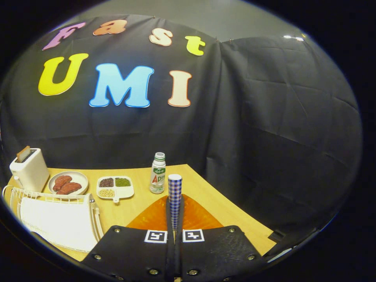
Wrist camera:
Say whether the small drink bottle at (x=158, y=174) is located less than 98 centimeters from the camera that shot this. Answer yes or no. yes
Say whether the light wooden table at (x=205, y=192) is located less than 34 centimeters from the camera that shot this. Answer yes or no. no
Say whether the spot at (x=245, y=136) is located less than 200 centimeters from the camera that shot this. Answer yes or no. yes
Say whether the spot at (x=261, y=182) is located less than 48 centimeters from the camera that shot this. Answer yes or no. no
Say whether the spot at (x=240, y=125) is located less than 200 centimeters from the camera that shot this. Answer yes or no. yes
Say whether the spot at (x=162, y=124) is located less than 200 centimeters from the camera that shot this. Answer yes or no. yes
